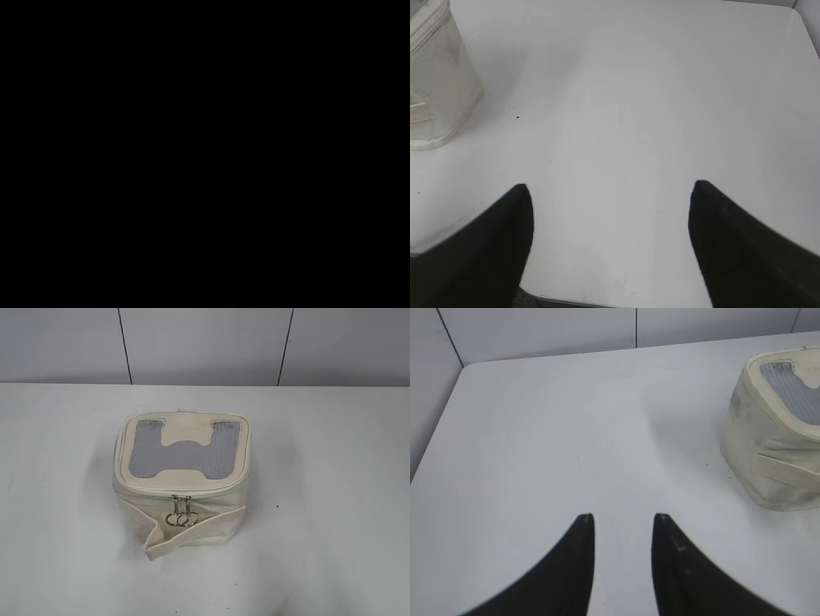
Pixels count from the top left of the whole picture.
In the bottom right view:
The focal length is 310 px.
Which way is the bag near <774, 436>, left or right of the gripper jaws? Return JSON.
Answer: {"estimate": "right"}
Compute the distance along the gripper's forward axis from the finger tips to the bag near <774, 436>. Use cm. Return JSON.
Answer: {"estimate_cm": 21.5}
